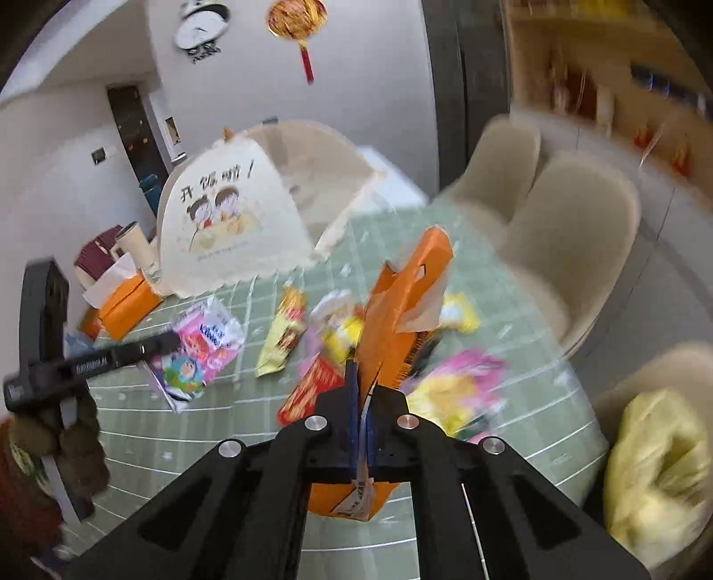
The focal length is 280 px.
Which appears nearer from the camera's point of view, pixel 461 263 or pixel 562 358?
pixel 562 358

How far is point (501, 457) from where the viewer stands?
0.201 feet

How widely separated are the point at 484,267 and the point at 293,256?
1.125 ft

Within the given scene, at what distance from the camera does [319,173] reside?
0.71 meters

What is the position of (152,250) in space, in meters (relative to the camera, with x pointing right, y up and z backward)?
(-0.621, 0.148, -0.658)

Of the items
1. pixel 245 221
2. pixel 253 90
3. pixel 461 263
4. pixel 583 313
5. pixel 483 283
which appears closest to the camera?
pixel 483 283

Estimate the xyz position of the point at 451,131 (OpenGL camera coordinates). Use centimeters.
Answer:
(61.5, 109.6, -148.2)

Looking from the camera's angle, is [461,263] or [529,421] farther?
[461,263]

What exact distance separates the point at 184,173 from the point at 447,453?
66.0 centimetres

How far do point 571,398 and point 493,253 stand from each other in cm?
28.7

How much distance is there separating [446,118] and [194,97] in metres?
1.72

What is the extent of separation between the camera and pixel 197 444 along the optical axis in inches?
11.07

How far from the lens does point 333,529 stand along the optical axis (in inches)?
8.05

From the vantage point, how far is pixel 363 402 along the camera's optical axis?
9.6 cm

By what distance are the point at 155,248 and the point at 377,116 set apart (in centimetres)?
162.5

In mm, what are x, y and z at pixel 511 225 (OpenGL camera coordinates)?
(549, 264, -846)

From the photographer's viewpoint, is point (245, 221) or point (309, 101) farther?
point (309, 101)

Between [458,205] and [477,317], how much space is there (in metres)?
1.01

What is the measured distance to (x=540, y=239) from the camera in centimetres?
75.5

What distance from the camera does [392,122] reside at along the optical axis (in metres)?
1.63

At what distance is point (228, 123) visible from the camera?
144.2 centimetres

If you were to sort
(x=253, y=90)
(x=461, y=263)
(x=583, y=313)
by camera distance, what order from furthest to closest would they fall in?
1. (x=253, y=90)
2. (x=583, y=313)
3. (x=461, y=263)

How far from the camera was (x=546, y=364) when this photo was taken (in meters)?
0.29
